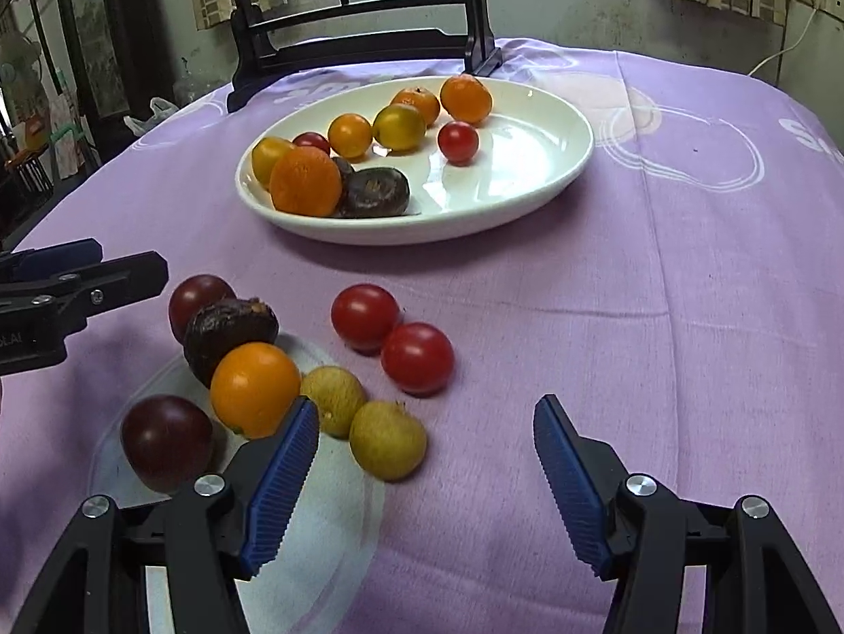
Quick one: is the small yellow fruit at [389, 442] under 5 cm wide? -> Yes.
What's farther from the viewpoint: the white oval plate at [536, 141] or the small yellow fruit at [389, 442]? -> The white oval plate.
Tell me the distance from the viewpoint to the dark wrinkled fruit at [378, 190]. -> 23.1 cm.
